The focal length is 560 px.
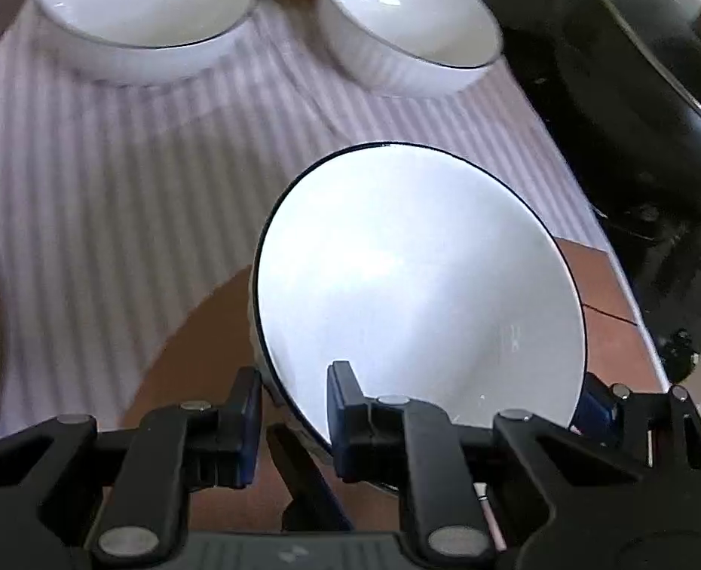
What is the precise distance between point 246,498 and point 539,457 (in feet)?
0.524

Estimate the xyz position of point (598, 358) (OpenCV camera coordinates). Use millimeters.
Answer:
(151, 46, 317)

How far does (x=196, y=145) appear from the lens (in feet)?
0.915

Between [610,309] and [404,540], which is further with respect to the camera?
[610,309]

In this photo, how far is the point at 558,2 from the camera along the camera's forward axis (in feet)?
1.294

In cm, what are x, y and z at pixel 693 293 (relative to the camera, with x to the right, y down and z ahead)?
(34.7, 1.4, 49.0)

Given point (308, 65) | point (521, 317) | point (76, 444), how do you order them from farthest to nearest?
1. point (308, 65)
2. point (521, 317)
3. point (76, 444)

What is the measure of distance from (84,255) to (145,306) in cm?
3.7

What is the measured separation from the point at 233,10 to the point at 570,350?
9.15 inches

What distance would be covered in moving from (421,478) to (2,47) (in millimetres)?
323

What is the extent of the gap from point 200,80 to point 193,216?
9.4 cm

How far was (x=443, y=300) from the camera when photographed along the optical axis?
21.0cm

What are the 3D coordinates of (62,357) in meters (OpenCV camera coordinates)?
(-0.119, 0.032, 0.210)

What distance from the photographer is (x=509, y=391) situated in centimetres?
19.6

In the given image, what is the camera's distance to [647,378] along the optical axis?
0.327 meters

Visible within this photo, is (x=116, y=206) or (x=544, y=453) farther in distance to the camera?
(x=116, y=206)

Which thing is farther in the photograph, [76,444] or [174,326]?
[174,326]

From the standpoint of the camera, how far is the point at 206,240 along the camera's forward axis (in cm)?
25.8

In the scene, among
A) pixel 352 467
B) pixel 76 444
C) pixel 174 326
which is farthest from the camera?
pixel 174 326

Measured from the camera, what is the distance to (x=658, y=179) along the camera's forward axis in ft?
1.246

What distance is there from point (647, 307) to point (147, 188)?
1.405ft

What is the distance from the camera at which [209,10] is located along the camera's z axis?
284 mm

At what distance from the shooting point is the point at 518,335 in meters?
0.202
